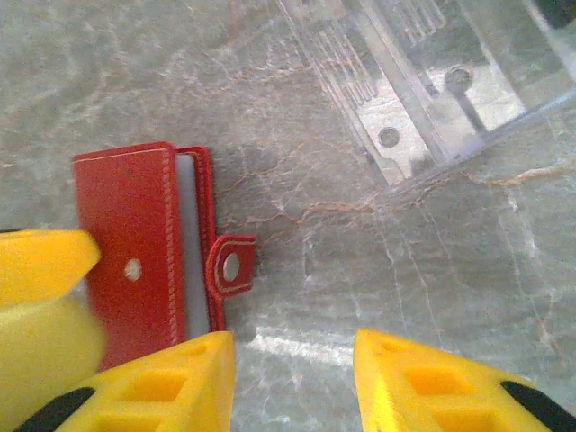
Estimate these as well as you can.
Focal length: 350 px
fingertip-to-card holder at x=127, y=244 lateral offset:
0.072 m to the left
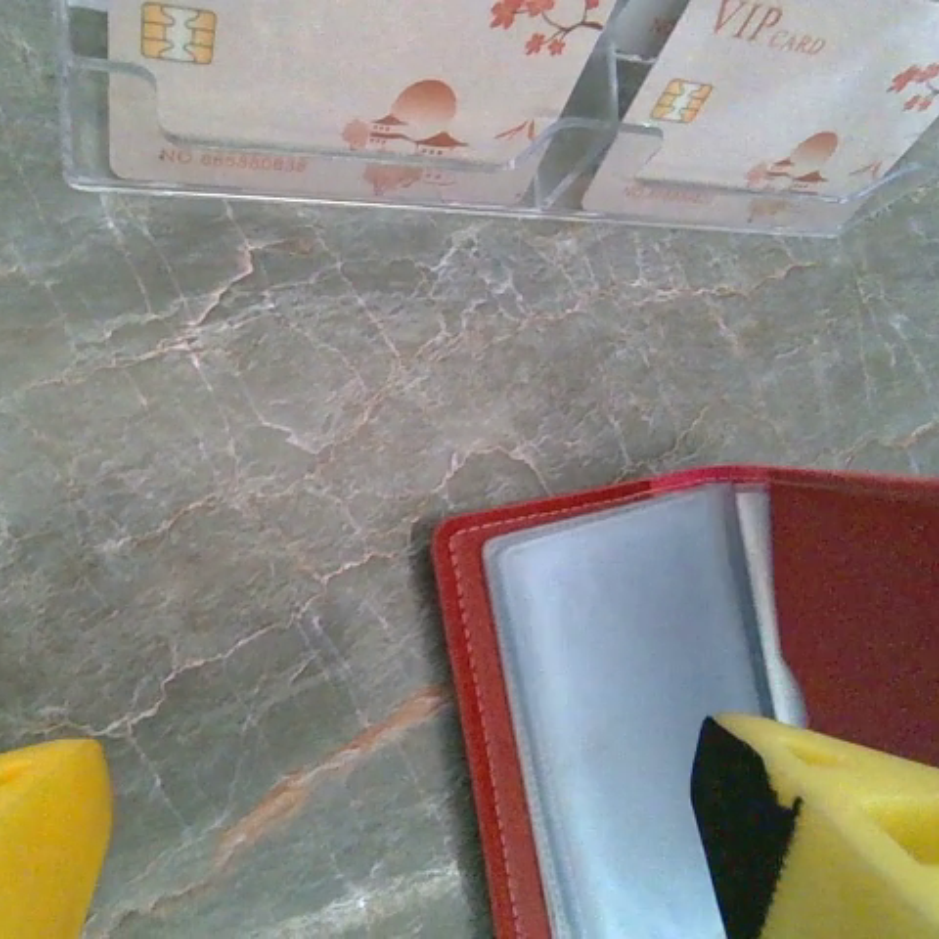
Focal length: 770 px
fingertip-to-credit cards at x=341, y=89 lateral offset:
0.011 m to the left
